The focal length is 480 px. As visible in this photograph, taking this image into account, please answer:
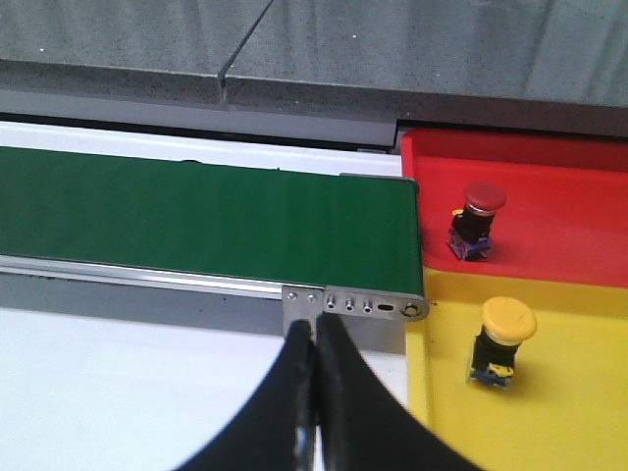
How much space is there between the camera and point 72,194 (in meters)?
0.455

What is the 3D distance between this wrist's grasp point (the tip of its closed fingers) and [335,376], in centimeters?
3.2

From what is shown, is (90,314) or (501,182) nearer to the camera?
(90,314)

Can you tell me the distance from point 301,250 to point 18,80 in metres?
0.490

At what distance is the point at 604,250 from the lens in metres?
0.502

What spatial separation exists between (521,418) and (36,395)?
372 millimetres

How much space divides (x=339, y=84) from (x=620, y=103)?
1.053 ft

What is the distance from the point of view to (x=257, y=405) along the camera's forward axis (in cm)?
7.7

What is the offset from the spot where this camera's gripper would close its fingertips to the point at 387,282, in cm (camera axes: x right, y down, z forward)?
(5.7, 1.3, 26.2)

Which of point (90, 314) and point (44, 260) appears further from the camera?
point (90, 314)

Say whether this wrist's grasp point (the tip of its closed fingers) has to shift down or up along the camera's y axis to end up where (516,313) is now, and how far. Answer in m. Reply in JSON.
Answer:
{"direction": "down", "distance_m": 0.032}

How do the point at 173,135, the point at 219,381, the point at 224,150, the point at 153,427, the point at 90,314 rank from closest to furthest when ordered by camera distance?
the point at 153,427
the point at 219,381
the point at 90,314
the point at 224,150
the point at 173,135

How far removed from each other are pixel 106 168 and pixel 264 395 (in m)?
0.459

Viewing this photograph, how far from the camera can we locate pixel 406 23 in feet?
2.478

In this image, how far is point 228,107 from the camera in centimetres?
64.4

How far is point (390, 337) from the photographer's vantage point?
42.4 centimetres

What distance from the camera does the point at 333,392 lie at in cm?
8.2

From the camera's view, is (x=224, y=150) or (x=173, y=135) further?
(x=173, y=135)

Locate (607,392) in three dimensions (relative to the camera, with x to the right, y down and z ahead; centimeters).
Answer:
(23.3, 13.2, 38.3)

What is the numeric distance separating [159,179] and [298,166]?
19.5 centimetres

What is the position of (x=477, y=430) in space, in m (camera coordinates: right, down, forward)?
(0.123, 0.152, 0.360)

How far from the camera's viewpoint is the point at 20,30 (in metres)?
0.695

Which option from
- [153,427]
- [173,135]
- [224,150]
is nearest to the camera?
[153,427]

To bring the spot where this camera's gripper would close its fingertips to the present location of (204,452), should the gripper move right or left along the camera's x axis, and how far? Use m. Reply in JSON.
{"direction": "left", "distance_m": 0.017}

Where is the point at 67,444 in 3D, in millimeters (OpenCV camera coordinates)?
(-175, 159, 350)

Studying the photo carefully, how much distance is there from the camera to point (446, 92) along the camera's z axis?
0.569 meters

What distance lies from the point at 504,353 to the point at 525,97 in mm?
335
